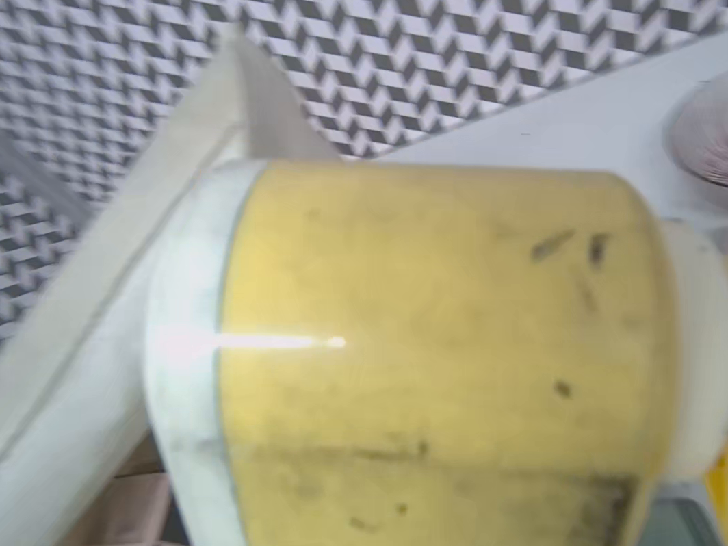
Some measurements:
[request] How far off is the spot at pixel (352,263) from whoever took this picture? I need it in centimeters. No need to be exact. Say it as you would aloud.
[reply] Five centimetres.
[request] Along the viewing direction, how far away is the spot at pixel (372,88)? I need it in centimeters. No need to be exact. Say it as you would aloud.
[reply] Fifty-three centimetres.
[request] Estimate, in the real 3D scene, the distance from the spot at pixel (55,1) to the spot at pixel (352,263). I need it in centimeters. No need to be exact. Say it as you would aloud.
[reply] Sixty-four centimetres.
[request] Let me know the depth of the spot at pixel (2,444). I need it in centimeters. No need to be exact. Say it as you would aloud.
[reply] Twenty-one centimetres.
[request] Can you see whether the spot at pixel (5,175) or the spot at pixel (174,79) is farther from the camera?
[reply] The spot at pixel (5,175).
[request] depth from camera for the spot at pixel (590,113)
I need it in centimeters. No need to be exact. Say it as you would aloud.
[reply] Forty-six centimetres.
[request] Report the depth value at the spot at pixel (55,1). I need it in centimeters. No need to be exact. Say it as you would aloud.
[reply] Fifty centimetres.
